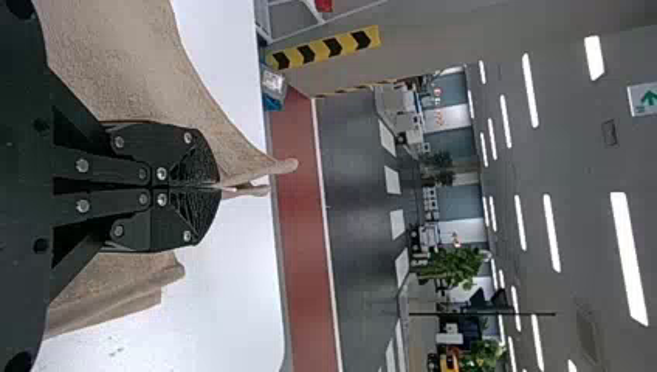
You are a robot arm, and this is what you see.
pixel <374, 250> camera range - 509.3 cm.
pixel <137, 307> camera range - 28.4 cm.
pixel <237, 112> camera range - 47.4 cm.
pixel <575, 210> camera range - 453.2 cm.
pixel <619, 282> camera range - 360.0 cm.
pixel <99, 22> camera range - 27.9 cm.
